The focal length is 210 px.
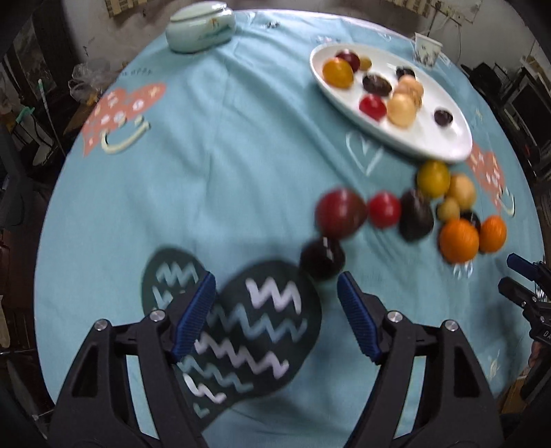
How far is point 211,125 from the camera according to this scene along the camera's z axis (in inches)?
7.87

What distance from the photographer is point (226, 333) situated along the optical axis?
129mm

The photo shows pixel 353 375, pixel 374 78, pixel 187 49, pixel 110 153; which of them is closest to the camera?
pixel 353 375

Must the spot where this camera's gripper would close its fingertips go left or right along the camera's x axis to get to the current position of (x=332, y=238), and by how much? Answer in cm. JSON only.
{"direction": "right", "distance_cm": 4.0}

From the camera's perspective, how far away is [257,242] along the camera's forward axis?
0.159 m

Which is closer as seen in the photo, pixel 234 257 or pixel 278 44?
pixel 234 257

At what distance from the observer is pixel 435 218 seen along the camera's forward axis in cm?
17.5

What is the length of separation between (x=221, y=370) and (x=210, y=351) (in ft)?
0.055

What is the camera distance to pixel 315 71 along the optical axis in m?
0.196

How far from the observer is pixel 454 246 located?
0.139 meters

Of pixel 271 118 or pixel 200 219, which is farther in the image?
pixel 271 118

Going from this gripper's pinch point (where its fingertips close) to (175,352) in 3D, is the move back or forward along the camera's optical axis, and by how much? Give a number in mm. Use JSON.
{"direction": "back", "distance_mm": 72}

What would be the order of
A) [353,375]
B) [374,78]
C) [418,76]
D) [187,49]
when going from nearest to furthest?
[353,375], [374,78], [418,76], [187,49]

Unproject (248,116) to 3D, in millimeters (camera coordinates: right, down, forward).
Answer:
(-29, -108, 207)

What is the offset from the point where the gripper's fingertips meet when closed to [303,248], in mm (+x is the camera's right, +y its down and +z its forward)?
(20, -13, 17)

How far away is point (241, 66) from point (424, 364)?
16.03 inches

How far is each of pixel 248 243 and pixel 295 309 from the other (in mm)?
61

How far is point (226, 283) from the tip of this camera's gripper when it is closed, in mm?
40

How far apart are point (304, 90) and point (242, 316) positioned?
0.250 meters

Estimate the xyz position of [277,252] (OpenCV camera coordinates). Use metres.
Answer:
(0.001, 0.026, 0.157)

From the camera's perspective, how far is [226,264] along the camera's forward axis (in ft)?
0.493

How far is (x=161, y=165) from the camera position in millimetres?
180

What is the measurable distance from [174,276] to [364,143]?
8.54 inches

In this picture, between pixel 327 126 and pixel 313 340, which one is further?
pixel 327 126

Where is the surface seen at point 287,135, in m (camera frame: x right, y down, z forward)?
(0.012, -0.082, 0.199)

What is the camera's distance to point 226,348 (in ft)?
0.412

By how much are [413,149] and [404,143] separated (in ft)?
0.041
